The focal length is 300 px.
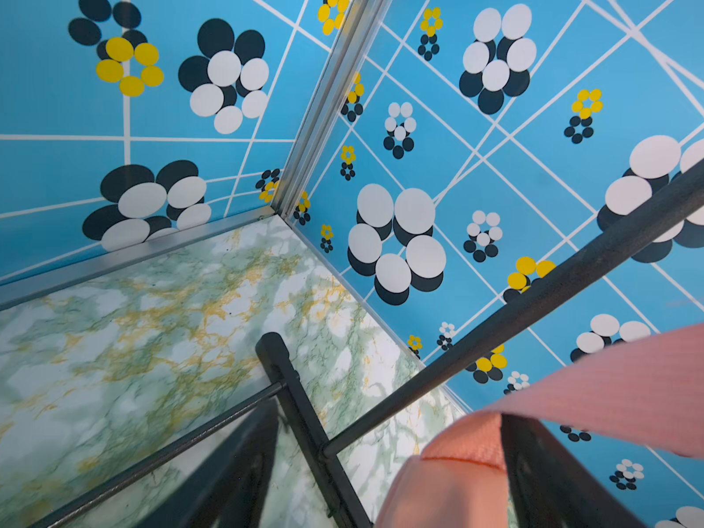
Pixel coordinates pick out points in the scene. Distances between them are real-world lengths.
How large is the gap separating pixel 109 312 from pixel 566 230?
600 millimetres

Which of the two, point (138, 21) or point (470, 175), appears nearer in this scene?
point (138, 21)

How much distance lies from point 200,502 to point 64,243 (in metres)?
0.44

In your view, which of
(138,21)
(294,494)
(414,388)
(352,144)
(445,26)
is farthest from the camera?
(352,144)

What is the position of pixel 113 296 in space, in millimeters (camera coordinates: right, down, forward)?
(-284, 35, 393)

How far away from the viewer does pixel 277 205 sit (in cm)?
64.2

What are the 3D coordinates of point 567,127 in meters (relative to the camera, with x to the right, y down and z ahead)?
(0.285, -0.169, 0.354)

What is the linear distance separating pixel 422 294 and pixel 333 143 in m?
0.32

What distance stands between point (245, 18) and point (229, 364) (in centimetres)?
38.9

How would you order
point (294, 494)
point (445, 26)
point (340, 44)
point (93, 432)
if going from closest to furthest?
point (93, 432) < point (294, 494) < point (445, 26) < point (340, 44)

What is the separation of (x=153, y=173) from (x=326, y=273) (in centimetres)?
29.9

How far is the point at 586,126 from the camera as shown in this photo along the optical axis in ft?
1.12

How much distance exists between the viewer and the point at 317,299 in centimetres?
53.8

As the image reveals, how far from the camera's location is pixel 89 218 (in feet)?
1.27

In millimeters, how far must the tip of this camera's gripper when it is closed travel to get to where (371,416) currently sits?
228

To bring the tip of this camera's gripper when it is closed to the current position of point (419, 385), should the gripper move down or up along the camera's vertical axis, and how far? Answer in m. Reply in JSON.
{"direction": "down", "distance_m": 0.051}

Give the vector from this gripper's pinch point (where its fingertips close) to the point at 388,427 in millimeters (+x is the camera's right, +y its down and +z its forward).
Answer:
(48, 186, 360)

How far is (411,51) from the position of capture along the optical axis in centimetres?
42.7

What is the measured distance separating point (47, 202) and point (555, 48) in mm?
601

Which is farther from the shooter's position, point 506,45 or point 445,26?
point 445,26

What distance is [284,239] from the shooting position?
0.58 m

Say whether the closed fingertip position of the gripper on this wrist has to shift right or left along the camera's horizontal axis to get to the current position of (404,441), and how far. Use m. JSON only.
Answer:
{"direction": "right", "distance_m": 0.072}

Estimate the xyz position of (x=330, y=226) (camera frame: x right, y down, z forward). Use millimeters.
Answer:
(-42, -76, 635)

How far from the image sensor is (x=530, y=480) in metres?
0.06

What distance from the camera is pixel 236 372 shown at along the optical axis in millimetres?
406

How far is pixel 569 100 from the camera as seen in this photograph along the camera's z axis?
34.3cm

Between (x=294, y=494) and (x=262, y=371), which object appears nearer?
(x=294, y=494)
